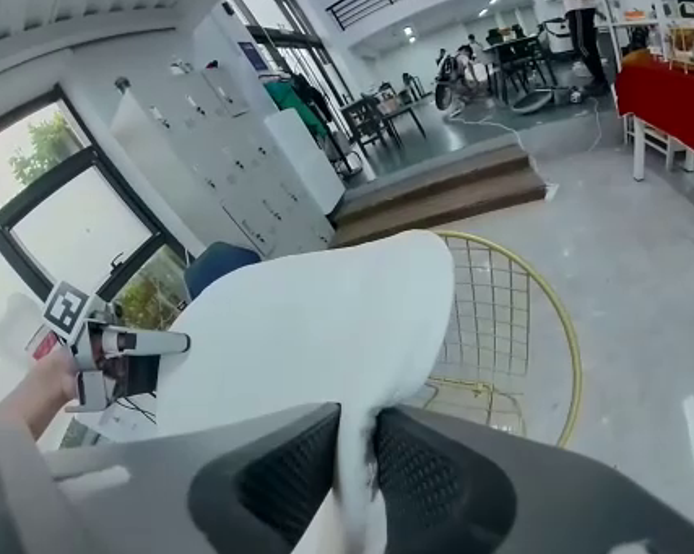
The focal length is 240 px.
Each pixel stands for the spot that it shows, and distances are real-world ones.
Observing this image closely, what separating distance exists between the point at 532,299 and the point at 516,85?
3.514 meters

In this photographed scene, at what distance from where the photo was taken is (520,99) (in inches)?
72.99

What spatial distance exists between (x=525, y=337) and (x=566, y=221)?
0.815m

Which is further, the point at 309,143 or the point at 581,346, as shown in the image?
the point at 309,143

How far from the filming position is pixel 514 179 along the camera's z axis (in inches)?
58.43

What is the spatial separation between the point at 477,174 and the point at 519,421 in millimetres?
1700

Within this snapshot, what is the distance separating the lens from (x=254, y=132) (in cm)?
168.9

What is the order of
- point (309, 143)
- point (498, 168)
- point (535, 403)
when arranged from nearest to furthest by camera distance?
1. point (535, 403)
2. point (498, 168)
3. point (309, 143)

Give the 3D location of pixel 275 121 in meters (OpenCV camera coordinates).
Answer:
(-0.617, -1.334, 1.889)

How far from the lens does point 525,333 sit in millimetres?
860

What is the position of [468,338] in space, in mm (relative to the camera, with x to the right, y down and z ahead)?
(548, 276, 1012)

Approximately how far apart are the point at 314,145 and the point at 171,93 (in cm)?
137.6

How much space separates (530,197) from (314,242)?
1.669 meters

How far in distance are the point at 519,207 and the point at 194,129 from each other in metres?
2.130

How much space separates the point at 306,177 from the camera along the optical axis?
210.6 cm

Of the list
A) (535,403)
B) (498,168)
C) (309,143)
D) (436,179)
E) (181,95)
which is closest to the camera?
(535,403)

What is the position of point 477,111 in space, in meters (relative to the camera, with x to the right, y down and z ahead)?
(1.595, -2.095, 2.534)

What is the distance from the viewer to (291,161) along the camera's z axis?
199.8 centimetres

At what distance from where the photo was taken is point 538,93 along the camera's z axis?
68.12 inches

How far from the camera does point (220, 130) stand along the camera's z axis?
1.434 m

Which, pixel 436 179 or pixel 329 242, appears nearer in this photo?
pixel 436 179

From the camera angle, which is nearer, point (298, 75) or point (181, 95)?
point (181, 95)

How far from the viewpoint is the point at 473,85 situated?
2.986 meters
